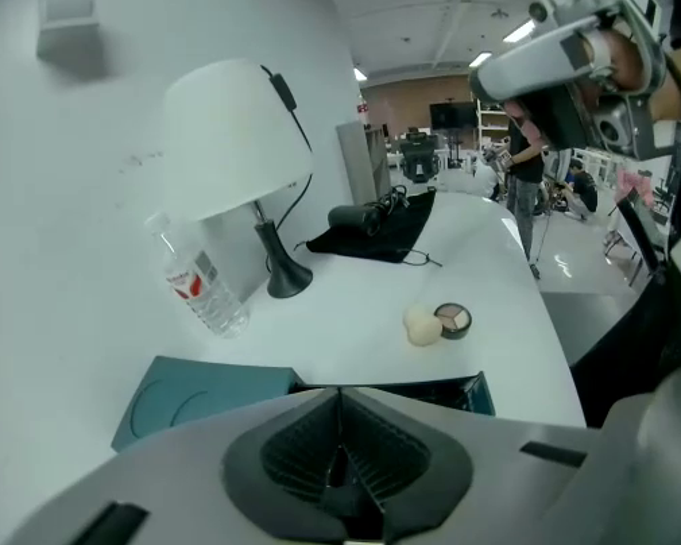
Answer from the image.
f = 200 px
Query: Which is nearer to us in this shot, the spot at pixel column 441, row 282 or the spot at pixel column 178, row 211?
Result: the spot at pixel column 178, row 211
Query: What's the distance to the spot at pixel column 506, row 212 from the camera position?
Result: Somewhere near 47.0 centimeters.
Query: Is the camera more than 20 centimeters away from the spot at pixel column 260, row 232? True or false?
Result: true
